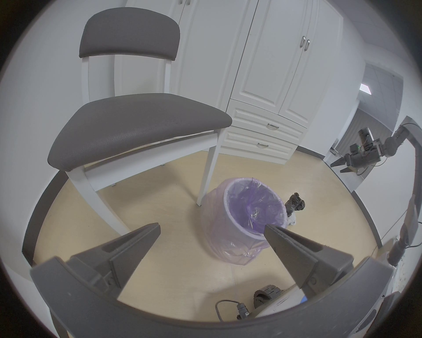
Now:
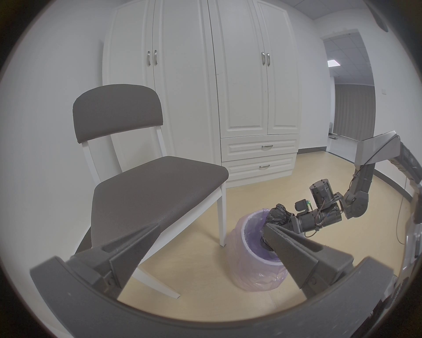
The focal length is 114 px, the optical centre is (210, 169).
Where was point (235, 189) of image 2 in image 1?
[226, 156]
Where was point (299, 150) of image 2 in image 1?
[299, 146]
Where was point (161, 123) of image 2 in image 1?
[173, 58]
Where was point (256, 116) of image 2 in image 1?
[273, 92]
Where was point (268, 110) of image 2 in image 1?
[288, 91]
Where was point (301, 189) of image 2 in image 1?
[288, 180]
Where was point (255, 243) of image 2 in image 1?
[234, 210]
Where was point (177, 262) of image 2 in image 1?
[148, 210]
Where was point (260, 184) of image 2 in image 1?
[252, 161]
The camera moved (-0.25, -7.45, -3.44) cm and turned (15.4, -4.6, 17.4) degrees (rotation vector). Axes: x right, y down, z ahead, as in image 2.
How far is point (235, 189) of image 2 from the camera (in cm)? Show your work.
Match in image 1: (226, 156)
Lens distortion: small
With the camera's turn undone = (226, 156) rotated by (-15.4, 4.6, -17.4) degrees = (235, 181)
Parallax in y = 181 − 189 = -8 px, too small to triangulate
Depth ≈ 98.9 cm
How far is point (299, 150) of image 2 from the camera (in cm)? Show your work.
Match in image 1: (299, 146)
Lens distortion: too large to triangulate
Depth ≈ 163.5 cm
